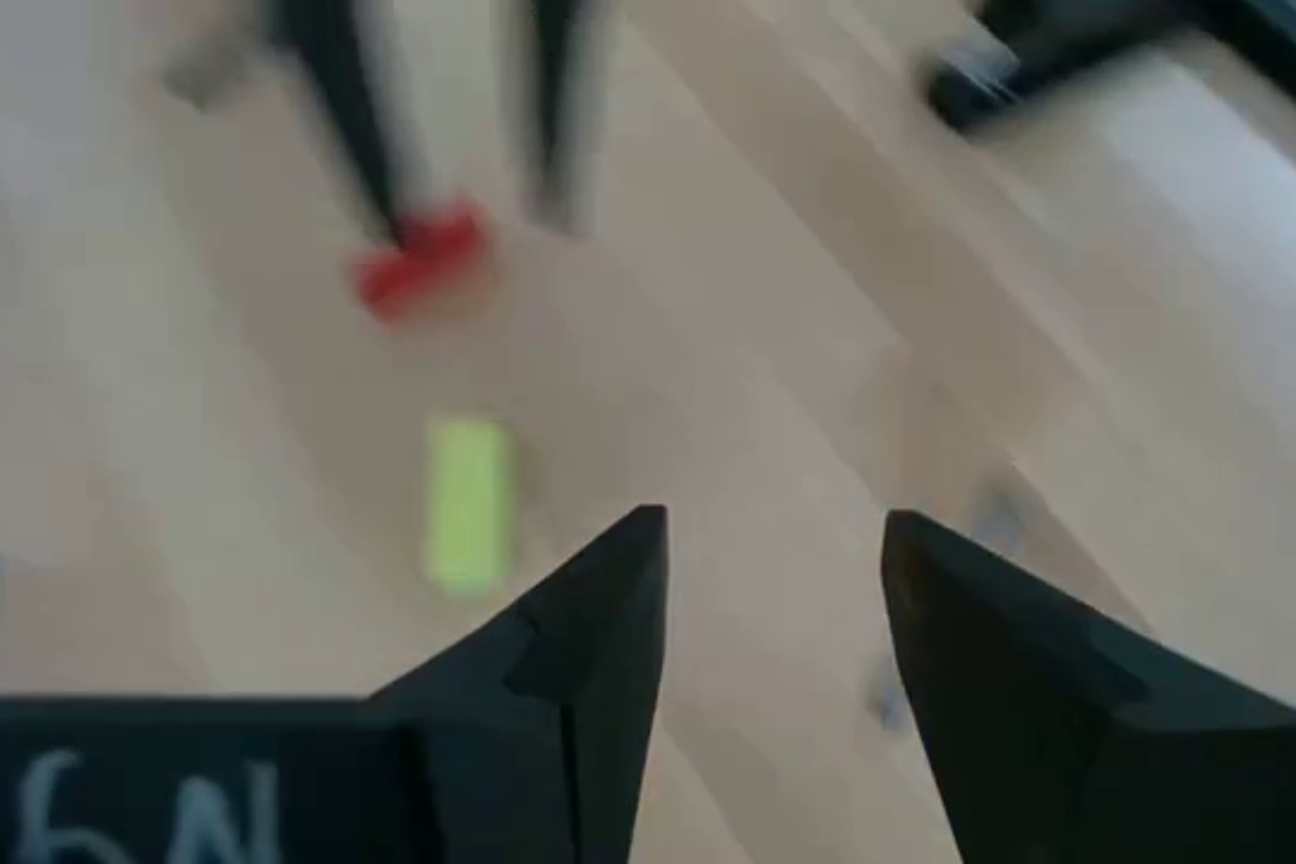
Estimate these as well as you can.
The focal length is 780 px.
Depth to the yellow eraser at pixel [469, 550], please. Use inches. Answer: It's about 8.8 in away.
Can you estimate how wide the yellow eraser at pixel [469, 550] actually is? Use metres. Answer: 0.023 m
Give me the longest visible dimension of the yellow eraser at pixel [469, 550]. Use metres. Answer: Looks like 0.051 m.
